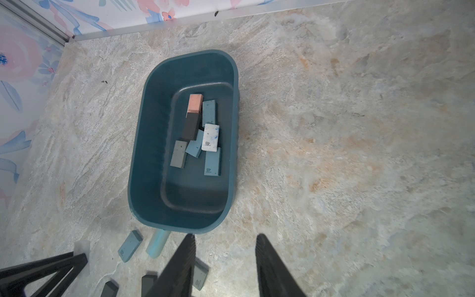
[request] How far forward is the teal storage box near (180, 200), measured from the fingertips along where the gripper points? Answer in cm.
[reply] Approximately 15.7 cm
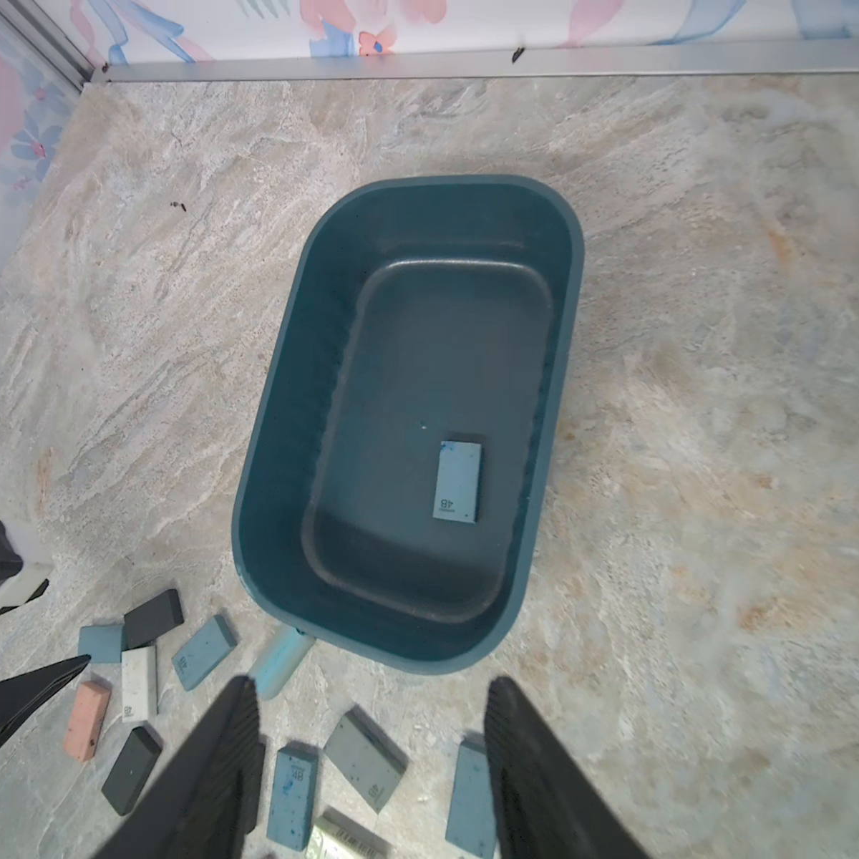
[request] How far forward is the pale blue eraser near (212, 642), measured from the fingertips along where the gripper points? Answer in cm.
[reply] Approximately 16.9 cm
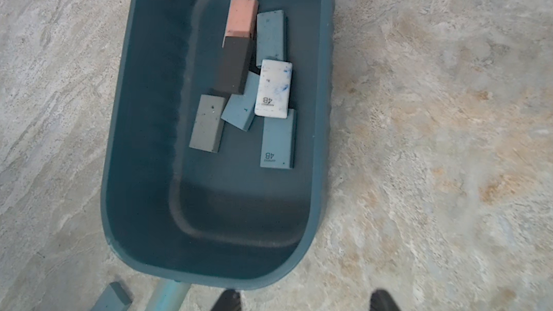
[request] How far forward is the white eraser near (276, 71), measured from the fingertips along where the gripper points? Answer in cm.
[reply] Approximately 20.1 cm
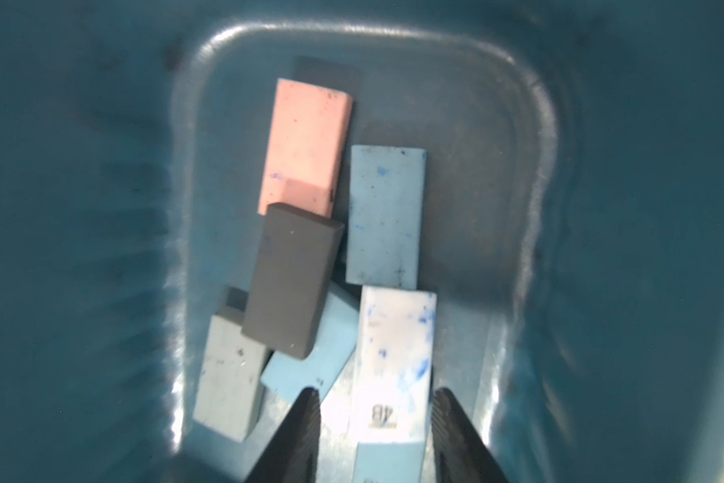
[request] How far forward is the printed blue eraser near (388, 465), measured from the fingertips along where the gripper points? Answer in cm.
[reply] Approximately 0.8 cm
